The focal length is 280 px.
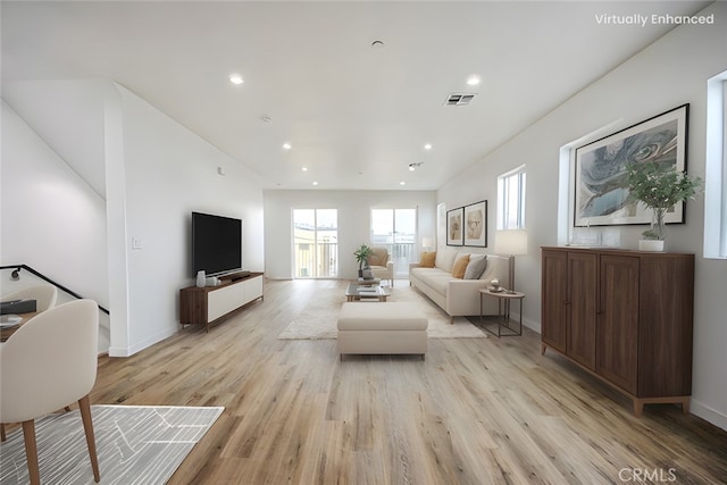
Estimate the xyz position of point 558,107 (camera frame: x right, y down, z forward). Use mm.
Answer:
(2197, -1525, 3180)

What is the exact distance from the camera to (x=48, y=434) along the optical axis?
1773 mm

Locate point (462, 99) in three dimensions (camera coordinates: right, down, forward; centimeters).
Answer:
(104, -150, 296)

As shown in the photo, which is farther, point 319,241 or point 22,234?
point 319,241

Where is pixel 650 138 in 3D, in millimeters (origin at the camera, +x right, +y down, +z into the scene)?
(2239, -816, 2201)

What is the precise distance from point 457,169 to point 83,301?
6104 millimetres

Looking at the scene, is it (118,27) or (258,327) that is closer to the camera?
(118,27)

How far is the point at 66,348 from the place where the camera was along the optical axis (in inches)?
52.9

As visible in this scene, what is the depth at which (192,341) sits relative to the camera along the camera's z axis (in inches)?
132

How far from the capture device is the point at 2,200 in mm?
3076

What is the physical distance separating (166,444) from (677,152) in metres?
3.88

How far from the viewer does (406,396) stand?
7.13 ft

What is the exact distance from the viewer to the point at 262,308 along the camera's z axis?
4.97 m

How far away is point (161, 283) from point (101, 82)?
216cm

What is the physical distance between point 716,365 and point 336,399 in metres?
2.48

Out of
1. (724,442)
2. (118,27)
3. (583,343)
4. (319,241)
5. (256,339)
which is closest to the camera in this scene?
(724,442)

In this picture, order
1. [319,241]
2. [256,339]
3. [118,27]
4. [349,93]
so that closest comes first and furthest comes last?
1. [118,27]
2. [349,93]
3. [256,339]
4. [319,241]

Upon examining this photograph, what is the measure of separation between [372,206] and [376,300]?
4132 millimetres

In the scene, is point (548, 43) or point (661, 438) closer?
point (661, 438)

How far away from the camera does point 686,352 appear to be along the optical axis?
1.89 m

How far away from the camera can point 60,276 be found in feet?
11.2

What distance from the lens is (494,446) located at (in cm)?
165

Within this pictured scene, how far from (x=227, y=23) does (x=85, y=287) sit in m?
3.60
